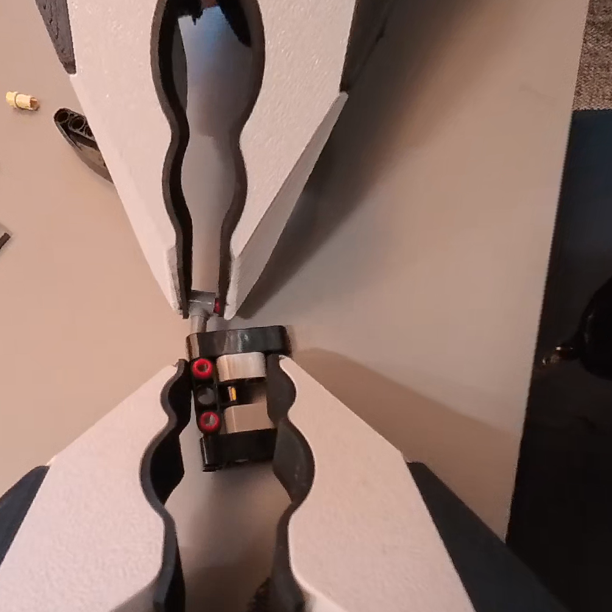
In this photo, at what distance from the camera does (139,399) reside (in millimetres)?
106

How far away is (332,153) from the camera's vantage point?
185mm

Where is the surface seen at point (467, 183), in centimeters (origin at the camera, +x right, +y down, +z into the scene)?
(4.7, -3.4, 17.6)

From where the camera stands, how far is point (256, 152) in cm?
12.9

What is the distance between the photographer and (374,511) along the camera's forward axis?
3.16 inches

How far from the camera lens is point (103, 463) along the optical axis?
0.084 metres

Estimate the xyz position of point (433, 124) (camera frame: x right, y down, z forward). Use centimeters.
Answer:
(3.8, -5.5, 18.6)

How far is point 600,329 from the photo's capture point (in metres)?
0.151

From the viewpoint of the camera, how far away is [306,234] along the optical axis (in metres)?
0.173

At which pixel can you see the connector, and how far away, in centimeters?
(204, 307), 15.1 centimeters

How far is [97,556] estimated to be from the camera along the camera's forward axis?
64 mm
